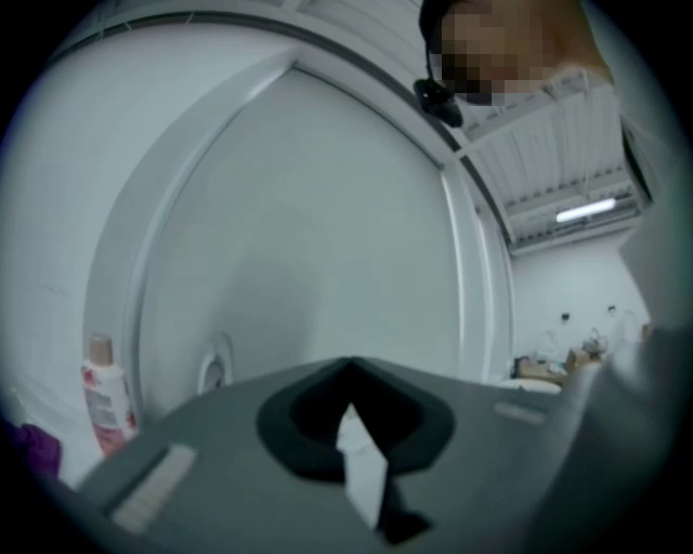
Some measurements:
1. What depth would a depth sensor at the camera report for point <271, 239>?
The camera is 39cm from point <271, 239>.
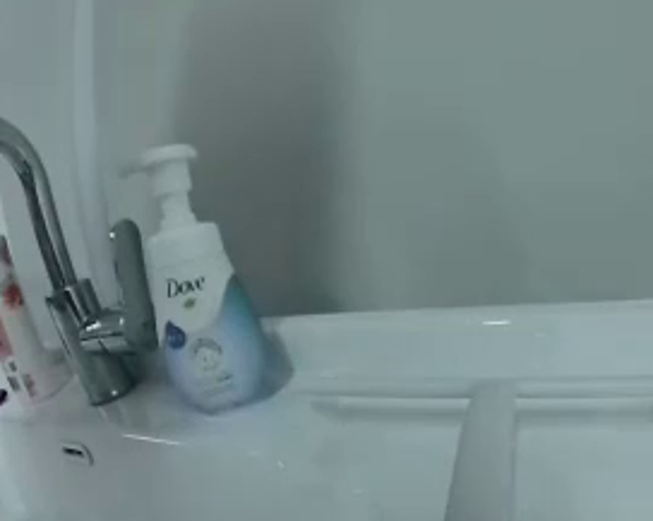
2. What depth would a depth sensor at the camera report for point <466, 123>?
The camera is 32cm from point <466, 123>.
